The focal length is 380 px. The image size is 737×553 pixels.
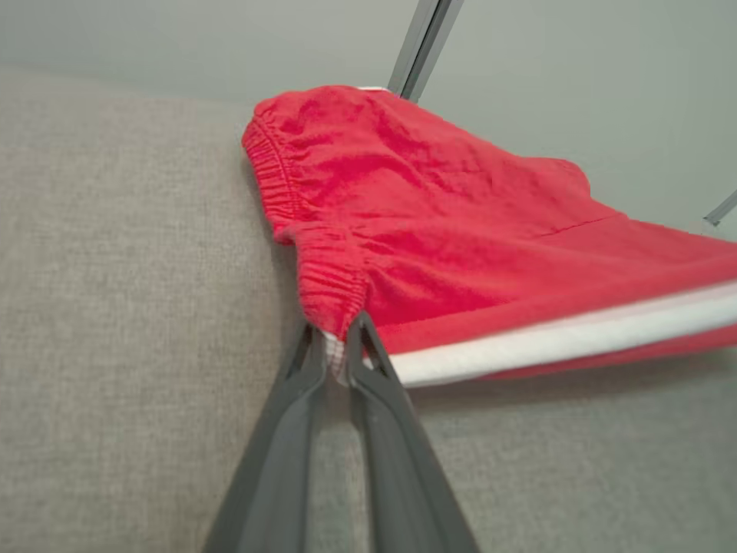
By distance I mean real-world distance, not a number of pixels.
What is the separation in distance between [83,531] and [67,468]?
0.02m

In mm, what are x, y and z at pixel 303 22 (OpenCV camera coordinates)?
(-87, -341, 507)

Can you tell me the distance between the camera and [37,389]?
10.4 cm

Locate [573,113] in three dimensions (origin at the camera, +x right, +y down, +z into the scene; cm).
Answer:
(38.7, -31.0, 74.0)

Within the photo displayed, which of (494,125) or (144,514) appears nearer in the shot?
(144,514)

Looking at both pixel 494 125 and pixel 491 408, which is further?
pixel 494 125

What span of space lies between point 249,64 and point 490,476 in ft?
1.88

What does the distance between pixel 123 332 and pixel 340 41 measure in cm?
54.6

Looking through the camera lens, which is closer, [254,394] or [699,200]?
[254,394]

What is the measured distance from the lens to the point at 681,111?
2.562ft

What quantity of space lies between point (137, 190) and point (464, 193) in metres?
0.18

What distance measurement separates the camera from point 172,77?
50.1cm

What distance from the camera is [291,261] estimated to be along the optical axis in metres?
0.18

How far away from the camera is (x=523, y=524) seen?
132 mm

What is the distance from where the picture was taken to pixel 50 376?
0.11 meters

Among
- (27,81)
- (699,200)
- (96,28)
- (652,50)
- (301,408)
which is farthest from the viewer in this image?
(699,200)

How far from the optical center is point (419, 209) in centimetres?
20.9

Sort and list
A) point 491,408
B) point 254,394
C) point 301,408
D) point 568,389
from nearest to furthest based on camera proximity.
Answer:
point 301,408 → point 254,394 → point 491,408 → point 568,389

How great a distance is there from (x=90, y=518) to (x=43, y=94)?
10.15 inches

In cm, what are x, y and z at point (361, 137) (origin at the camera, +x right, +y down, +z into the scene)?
(-0.4, -8.2, 22.6)

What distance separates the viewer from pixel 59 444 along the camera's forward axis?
97 mm

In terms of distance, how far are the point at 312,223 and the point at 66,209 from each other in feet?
0.36

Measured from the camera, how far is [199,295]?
0.15 m
